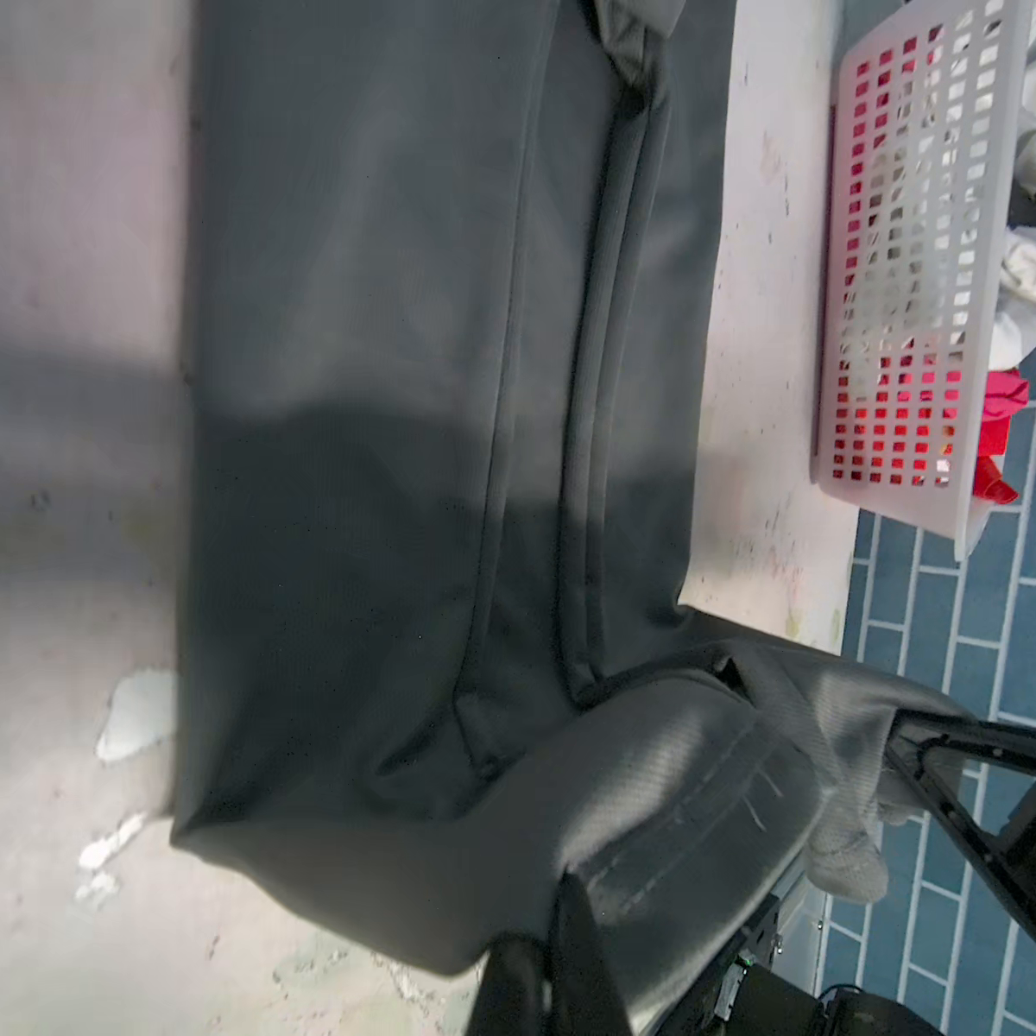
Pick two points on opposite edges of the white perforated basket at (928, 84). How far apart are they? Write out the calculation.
Physical size ~ 10.6 cm
Edges: (828, 259), (997, 278)
Size in the image = sqrt((997 - 828)**2 + (278 - 259)**2) = 170 px
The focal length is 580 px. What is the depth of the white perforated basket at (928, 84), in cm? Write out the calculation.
Distance = focal length * physical size / size in the image = 580 * 10.6 / 170 = 36.2 cm
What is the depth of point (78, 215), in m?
0.113
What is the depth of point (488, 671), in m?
0.187
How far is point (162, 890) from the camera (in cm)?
14.0
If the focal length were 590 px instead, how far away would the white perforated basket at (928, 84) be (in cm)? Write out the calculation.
Distance = focal length * physical size / size in the image = 590 * 10.6 / 170 = 36.8 cm
